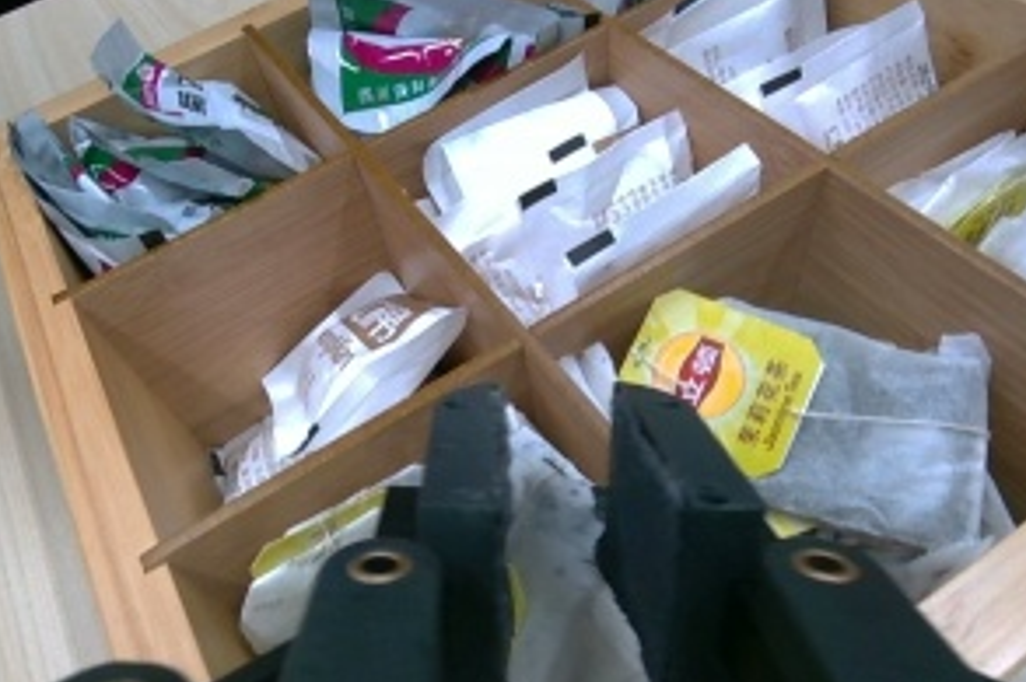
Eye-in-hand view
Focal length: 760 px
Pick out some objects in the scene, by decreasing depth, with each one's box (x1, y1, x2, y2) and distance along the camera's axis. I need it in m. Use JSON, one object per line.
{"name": "white paper packet", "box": [424, 56, 637, 213], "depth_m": 0.180}
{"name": "white paper packet", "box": [763, 0, 938, 150], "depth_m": 0.180}
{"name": "white paper packet", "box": [263, 273, 466, 458], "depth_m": 0.153}
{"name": "white paper packet", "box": [567, 143, 763, 294], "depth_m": 0.147}
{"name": "yellow tag tea bag", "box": [620, 290, 823, 479], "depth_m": 0.135}
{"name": "white paper packet", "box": [238, 465, 424, 654], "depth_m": 0.123}

